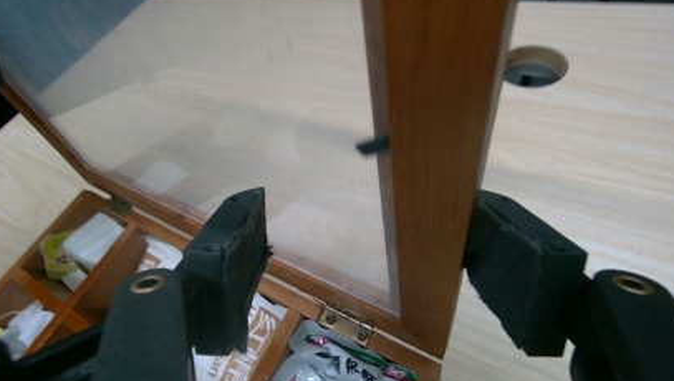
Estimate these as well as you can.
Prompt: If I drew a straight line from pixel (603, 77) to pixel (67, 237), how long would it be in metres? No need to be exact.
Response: 0.39 metres

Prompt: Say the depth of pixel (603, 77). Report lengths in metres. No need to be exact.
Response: 0.26 metres

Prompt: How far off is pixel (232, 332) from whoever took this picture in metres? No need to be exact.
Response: 0.07 metres

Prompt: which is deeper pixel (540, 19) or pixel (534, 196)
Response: Pixel (540, 19)

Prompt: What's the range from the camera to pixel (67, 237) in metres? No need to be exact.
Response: 0.24 metres

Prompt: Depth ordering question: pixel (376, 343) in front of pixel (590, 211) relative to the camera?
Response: Yep

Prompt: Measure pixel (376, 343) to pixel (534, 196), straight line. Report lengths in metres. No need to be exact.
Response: 0.14 metres

